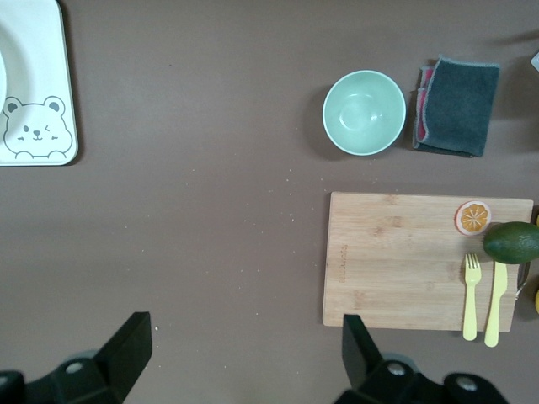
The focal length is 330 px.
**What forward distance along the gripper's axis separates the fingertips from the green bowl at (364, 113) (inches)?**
14.4 inches or so.

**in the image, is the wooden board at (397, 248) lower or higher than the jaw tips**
The wooden board at (397, 248) is higher in the image.

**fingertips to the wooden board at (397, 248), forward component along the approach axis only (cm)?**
Approximately 37.6 centimetres.

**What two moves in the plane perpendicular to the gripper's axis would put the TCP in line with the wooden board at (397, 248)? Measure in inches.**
Move 8.9 inches right and 2.4 inches down.

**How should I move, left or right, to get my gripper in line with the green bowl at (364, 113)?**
Confirmed: right.

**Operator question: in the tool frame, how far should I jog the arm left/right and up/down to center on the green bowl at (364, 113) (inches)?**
The gripper should go 6.3 inches right and 6.3 inches up.

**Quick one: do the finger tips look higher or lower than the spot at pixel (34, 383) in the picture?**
The finger tips are higher in the picture.

